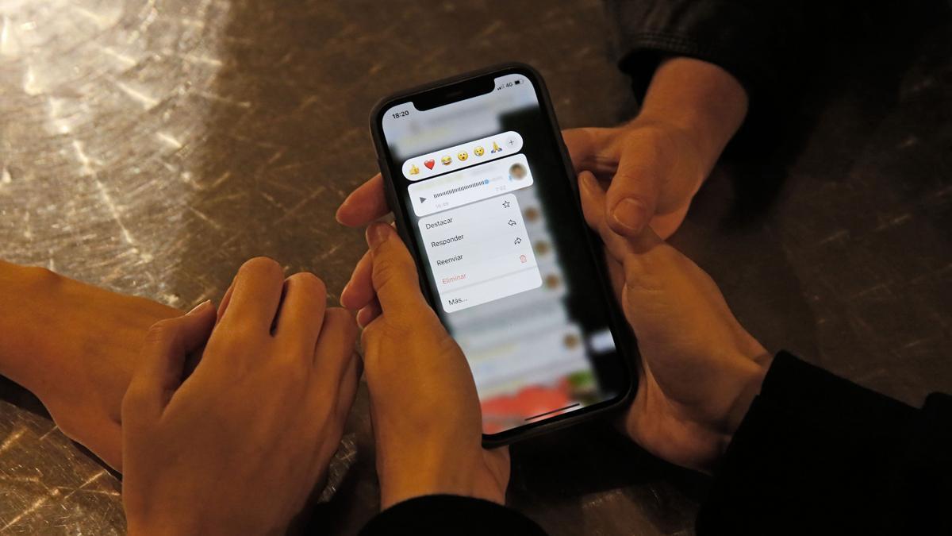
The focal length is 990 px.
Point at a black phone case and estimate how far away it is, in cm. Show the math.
Location: (590, 240)
Endpoints: (436, 82), (599, 414)
Apparent size = √((599 - 436)² + (414 - 82)²) = 370 px
Actual size ≈ 14.8 cm
Depth = focal length · actual size / apparent size = 990 · 14.8 / 370 = 39.6 cm
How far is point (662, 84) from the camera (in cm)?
45.7
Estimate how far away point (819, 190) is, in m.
0.448
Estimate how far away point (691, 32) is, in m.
0.447
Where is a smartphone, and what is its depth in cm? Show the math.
Location: (504, 247)
Endpoints: (442, 81), (573, 422)
Apparent size = √((573 - 442)² + (422 - 81)²) = 365 px
Actual size ≈ 14.7 cm
Depth = focal length · actual size / apparent size = 990 · 14.7 / 365 = 39.9 cm
